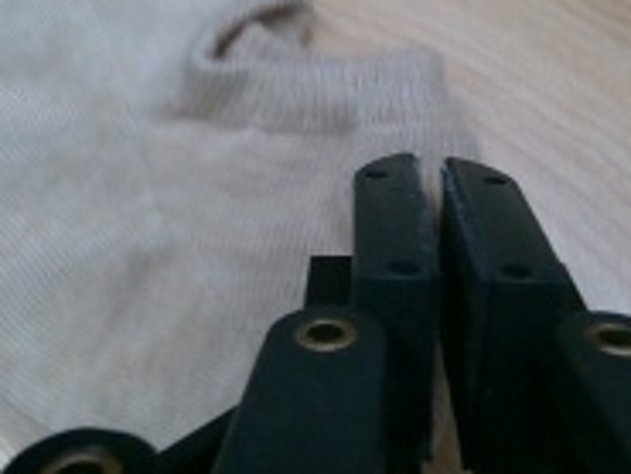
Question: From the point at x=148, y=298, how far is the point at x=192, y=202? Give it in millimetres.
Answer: 16 mm.

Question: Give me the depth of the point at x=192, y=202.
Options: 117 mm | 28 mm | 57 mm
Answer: 117 mm

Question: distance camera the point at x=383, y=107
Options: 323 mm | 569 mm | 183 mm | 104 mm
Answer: 104 mm

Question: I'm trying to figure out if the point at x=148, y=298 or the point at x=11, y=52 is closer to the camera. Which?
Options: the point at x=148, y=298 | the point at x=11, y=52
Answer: the point at x=148, y=298

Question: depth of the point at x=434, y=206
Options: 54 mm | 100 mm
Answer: 100 mm

